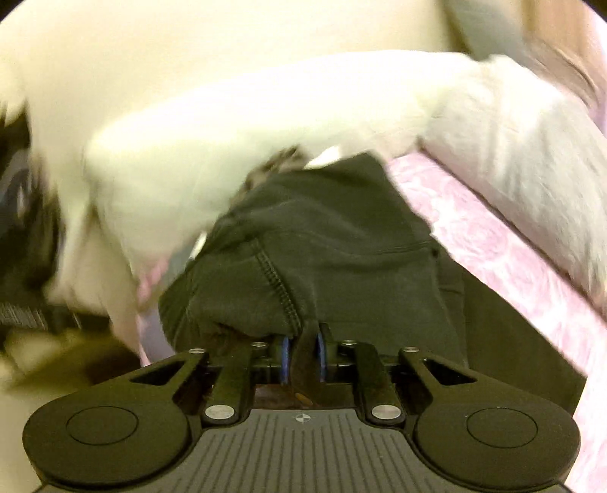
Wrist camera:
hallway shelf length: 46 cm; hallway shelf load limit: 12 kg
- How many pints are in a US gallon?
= Eight pints.
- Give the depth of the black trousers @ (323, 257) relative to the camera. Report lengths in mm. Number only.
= 217
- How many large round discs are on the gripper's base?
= Two.
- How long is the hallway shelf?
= 46 cm.
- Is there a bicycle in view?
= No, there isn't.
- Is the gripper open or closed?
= The gripper is open, with a gap between its fingers.
